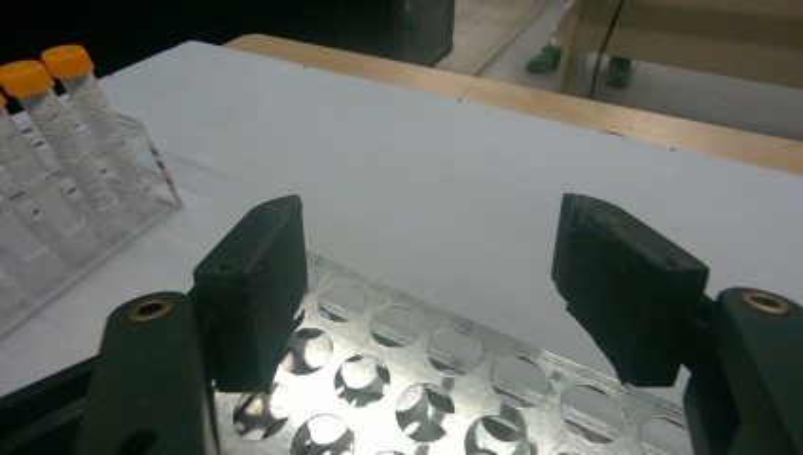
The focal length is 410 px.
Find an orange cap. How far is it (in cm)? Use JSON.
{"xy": [25, 80], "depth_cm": 20.9}
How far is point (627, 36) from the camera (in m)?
1.295
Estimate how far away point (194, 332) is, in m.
0.062
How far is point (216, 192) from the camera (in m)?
0.325
